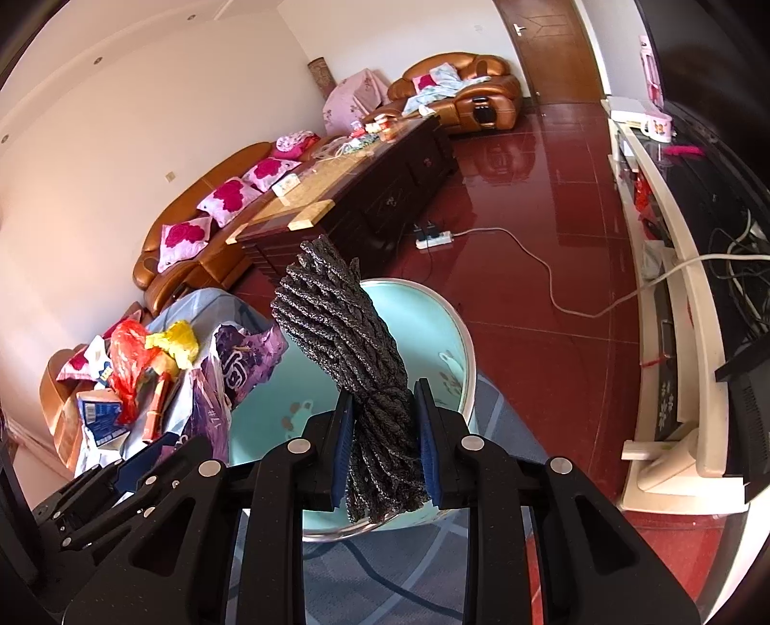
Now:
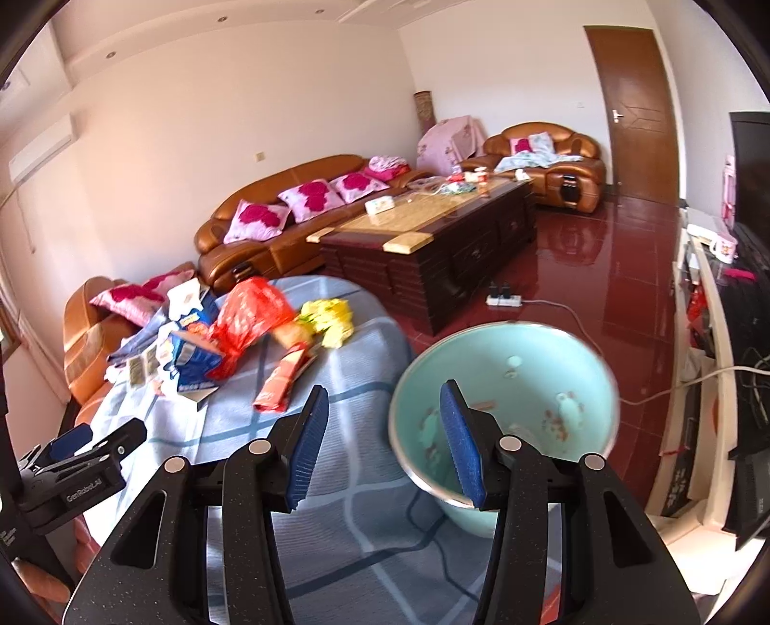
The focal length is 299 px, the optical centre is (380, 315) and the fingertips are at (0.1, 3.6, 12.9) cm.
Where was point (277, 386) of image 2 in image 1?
[150, 421]
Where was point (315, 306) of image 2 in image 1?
[154, 337]
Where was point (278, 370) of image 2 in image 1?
[151, 405]
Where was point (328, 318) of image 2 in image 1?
[166, 344]
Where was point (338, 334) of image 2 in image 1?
[184, 356]
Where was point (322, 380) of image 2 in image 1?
[179, 405]
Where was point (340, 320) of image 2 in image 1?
[177, 343]
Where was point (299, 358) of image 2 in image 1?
[162, 388]
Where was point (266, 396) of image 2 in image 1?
[146, 432]
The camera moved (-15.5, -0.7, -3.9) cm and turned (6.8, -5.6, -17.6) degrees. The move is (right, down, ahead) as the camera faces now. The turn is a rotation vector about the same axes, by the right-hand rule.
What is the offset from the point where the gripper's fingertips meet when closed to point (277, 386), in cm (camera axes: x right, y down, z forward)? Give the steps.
Match in image 1: (150, 421)
Lens distortion: too large to triangulate
Depth by eye ≈ 30.2 cm
Right of the camera ≈ -11.2 cm
Down from the camera ≈ 7.7 cm
Offset = (right, down, depth) − fingertips = (-11.2, 7.7, 30.2) − (0.1, 3.6, 12.9) = (-11.3, 4.1, 17.3) cm
If I closed now, would that point be between the fingertips? no
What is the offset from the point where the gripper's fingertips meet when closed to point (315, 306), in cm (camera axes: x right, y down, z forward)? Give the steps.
Match in image 1: (154, 337)
Lens distortion: too large to triangulate
Depth by eye ≈ 32.7 cm
Right of the camera ≈ -7.3 cm
Down from the camera ≈ -1.0 cm
Offset = (right, down, depth) − fingertips = (-7.3, -1.0, 32.7) − (0.1, 3.6, 12.9) = (-7.4, -4.6, 19.8) cm
If I closed now, would that point be between the fingertips? no
